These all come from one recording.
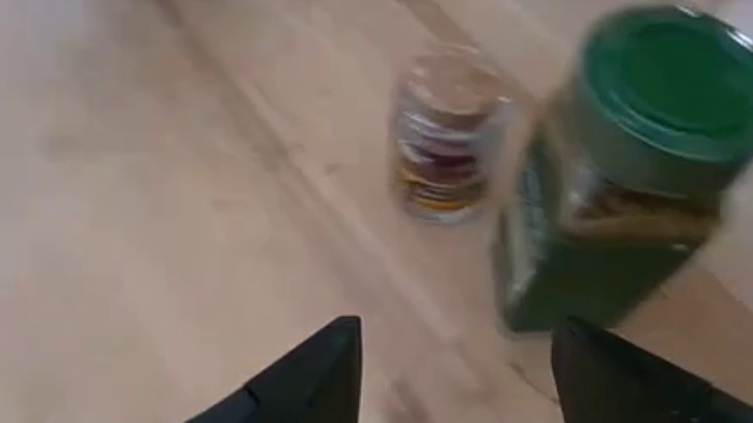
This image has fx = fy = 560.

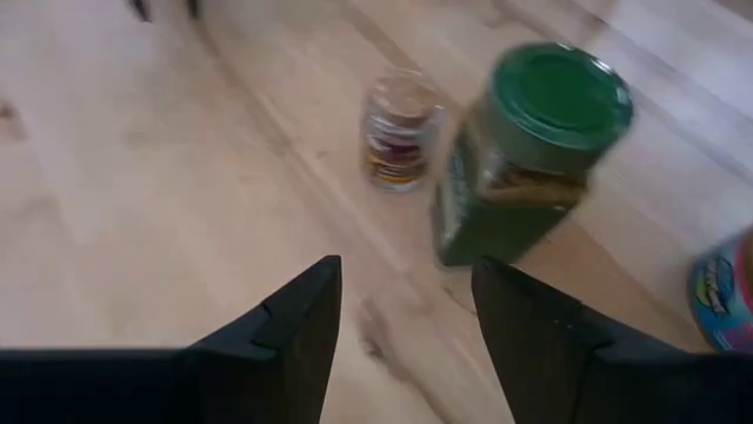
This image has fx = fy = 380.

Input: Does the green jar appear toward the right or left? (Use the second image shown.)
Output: right
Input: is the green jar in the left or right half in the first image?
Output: right
